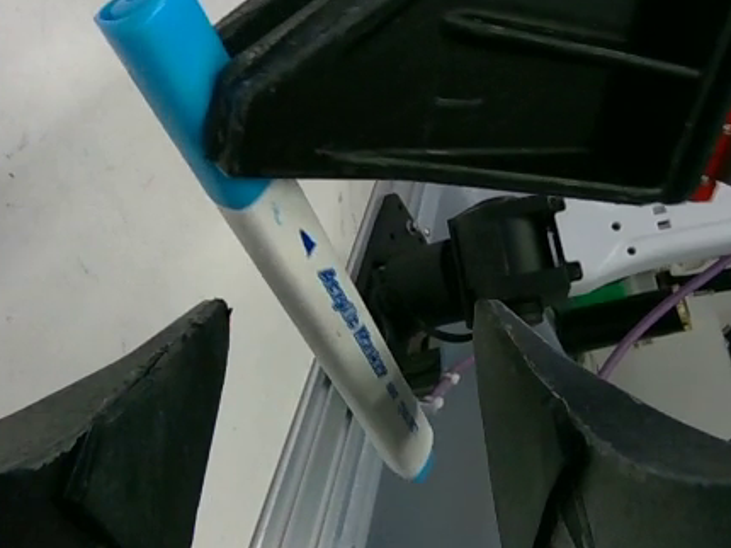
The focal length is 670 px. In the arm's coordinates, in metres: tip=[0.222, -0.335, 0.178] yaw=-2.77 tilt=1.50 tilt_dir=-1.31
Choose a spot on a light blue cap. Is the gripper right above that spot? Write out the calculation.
Light blue cap: at (157, 28)
Where the gripper would land: (359, 308)
Gap right in the picture ~ -0.082 m
Gap up in the picture ~ -0.004 m
Picture right, in the arm's axes = (cos(yaw), sin(yaw)) = (cos(-2.77), sin(-2.77)) = (-0.932, -0.363)
Picture up, in the arm's axes = (-sin(yaw), cos(yaw)) = (0.363, -0.932)
Move = gap right * picture right + gap up * picture up = -0.082 * (-0.932, -0.363) + (-0.004) * (0.363, -0.932) = (0.075, 0.033) m
Target = tip + move = (0.222, -0.335) + (0.075, 0.033) = (0.297, -0.302) m
Length of the move = sqrt(0.075**2 + 0.033**2) = 0.082 m
Lined up (within 0.02 m)? 0.082 >= 0.02, so no
